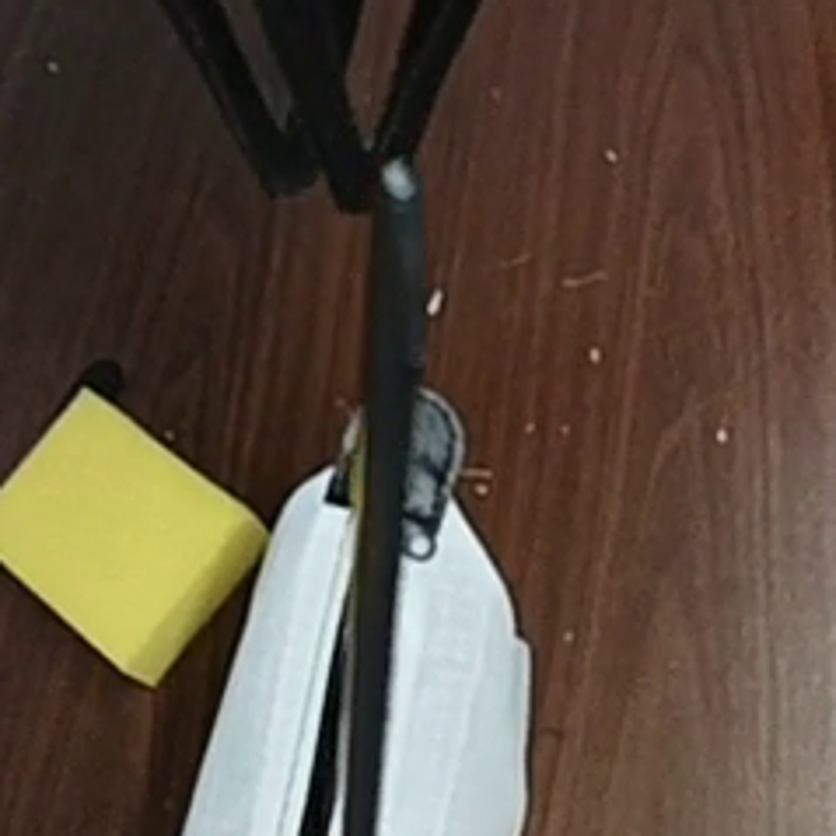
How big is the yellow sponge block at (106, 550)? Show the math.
Actual size ≈ 6.8 cm
Endpoints: (56, 612), (180, 461)
Apparent size = √((180 − 56)² + (612 − 461)²) = 195 px
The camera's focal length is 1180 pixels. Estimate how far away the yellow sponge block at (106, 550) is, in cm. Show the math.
Depth = focal length × actual size / apparent size = 1180 × 6.8 / 195 = 41.1 cm
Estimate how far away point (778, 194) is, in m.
0.437
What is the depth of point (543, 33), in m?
0.496
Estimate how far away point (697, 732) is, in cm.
35.4
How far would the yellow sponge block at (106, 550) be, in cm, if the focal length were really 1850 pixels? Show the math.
Depth = focal length × actual size / apparent size = 1850 × 6.8 / 195 = 64.5 cm
